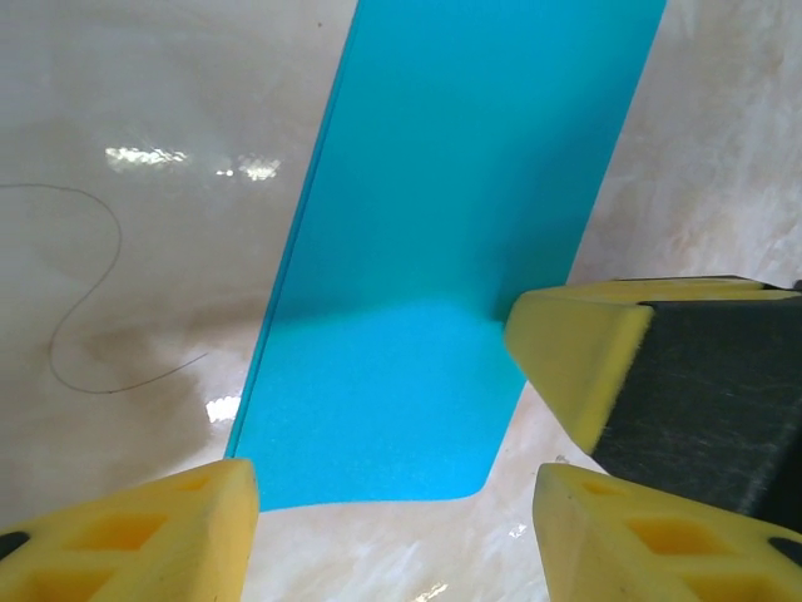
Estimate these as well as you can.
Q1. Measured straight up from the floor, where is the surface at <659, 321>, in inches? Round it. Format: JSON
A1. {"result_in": 2}

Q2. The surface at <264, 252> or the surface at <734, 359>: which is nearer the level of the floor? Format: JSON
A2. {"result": "surface at <264, 252>"}

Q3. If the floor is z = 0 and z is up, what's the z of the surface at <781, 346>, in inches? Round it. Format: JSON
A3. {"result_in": 3}

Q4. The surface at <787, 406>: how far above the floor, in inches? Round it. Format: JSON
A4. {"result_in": 3}

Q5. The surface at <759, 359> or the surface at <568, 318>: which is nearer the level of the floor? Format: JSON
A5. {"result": "surface at <568, 318>"}

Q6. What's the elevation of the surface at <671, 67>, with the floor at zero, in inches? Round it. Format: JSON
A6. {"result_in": 0}

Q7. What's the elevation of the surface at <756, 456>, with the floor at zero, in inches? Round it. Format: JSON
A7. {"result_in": 3}

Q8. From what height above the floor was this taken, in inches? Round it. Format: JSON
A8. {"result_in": 4}

